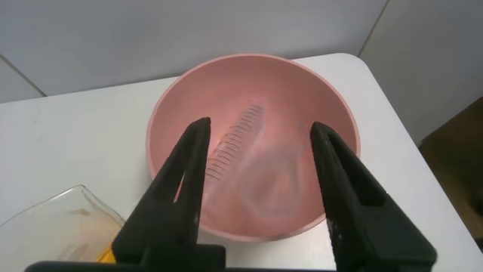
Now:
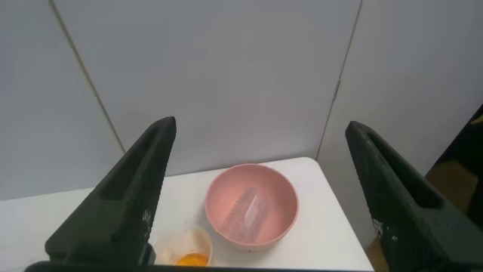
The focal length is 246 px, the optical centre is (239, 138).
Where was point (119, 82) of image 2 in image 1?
out of view
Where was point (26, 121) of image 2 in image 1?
out of view
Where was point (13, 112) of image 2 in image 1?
out of view
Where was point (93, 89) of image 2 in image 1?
out of view
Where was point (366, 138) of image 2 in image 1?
on the gripper
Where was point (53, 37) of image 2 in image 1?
out of view
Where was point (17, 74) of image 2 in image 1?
out of view
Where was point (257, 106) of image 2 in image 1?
out of view
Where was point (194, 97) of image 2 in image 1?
out of view
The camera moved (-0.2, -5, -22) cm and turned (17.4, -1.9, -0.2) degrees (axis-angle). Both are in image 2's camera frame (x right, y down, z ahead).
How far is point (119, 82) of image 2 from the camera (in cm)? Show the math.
In image 1: out of view, so can't triangulate
Depth by eye ~ 36.2 cm
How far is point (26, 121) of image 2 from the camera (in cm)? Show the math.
In image 1: out of view, so can't triangulate
Depth by eye ~ 37.4 cm
